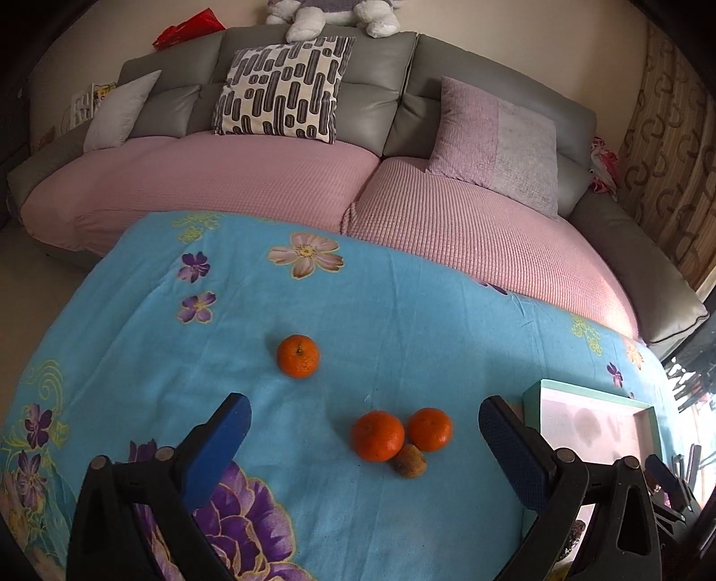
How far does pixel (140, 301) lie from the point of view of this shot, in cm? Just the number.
22
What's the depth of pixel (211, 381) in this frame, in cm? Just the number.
20
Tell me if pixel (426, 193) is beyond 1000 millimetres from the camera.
No
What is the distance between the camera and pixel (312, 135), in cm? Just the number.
62
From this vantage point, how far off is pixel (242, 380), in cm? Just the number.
21
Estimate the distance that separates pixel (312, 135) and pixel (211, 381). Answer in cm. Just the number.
69
